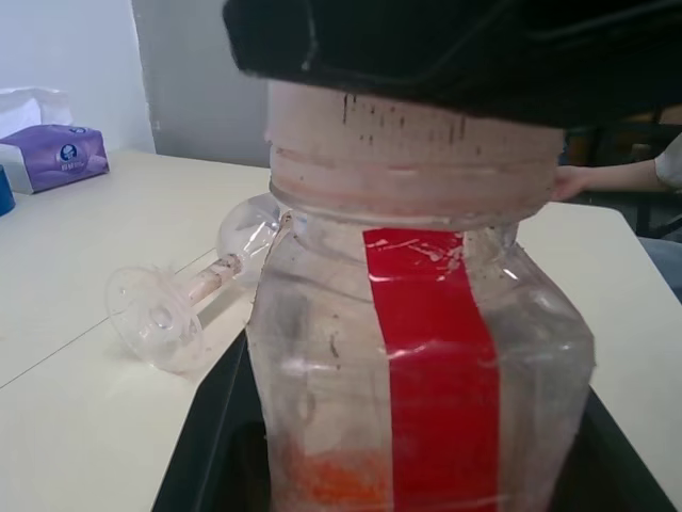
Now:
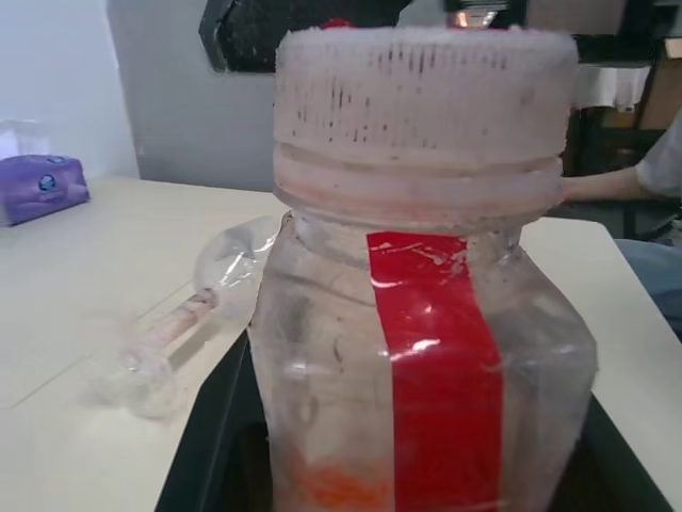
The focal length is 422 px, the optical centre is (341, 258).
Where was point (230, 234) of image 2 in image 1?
[254, 202]
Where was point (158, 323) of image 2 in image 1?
[185, 283]
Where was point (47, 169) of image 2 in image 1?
[69, 138]
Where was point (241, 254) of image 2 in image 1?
[263, 223]
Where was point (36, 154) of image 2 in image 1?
[58, 123]
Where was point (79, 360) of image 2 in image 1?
[106, 318]
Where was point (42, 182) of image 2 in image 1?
[63, 152]
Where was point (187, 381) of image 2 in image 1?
[211, 340]
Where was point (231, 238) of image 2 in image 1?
[255, 206]
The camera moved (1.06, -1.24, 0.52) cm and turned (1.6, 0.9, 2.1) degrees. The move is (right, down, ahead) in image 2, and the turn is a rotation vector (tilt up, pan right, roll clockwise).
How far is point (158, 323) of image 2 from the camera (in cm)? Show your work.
Match in image 1: (185, 283)
Lens distortion: small
Without the rotation = (185, 283) rotated by (-1.6, -0.9, -2.1) degrees = (178, 301)
Parallax in y = 301 - 323 = -22 px
Pixels from centre = 301 - 258 = 43 px
Depth = (focal length * move down - pixels from centre * move ahead) / parallax = (422 * (-1.24) - 43 * 0.52) / (-22) = (-523.28 - 22.36) / (-22) = -545.64 / (-22) = 24.8 cm
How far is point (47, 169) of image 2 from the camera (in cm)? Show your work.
Match in image 1: (69, 138)
Lens distortion: small
Without the rotation = (69, 138) rotated by (-1.6, -0.9, -2.1) degrees = (58, 160)
Parallax in x = 58 - 47 = 11 px
Pixels from centre = 58 - 341 = -283 px
Depth = (focal length * move right - pixels from centre * move ahead) / parallax = (422 * 1.06 - (-283) * 0.52) / 11 = (447.32 - (-147.16)) / 11 = 594.48 / 11 = 54.0 cm
